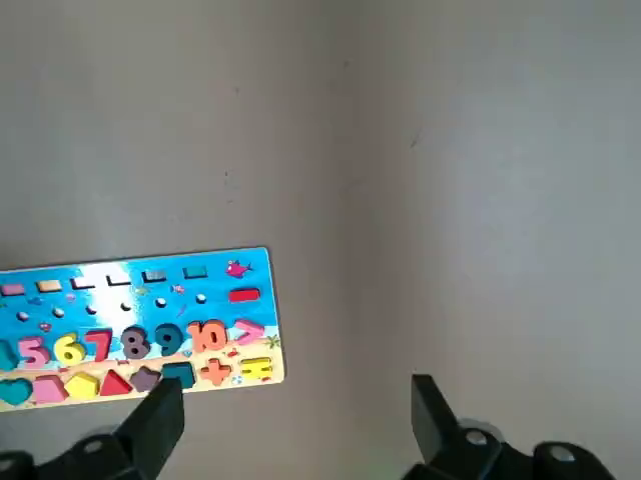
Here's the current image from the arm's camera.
Q1. So how far away from us is point x=412, y=179 in this picture? [centimeters]
A1. ~40.5 cm.

Q2. what is distance of point x=562, y=415 to the camera
[centimeters]
A2. ~52.7 cm.

Q3. the depth at point x=426, y=361? [centimeters]
A3. ~48.3 cm.

Q4. What's the distance from my viewpoint to point x=98, y=359? [centimeters]
A4. ~44.3 cm.

Q5. Guess how far point x=480, y=301 is from the lens. [centimeters]
A5. ~45.9 cm.

Q6. Estimate how far from the lens point x=381, y=238 is. [centimeters]
A6. ~42.5 cm.

Q7. Point x=32, y=120: less than 77 cm from camera? (yes/no)
A7. Yes.

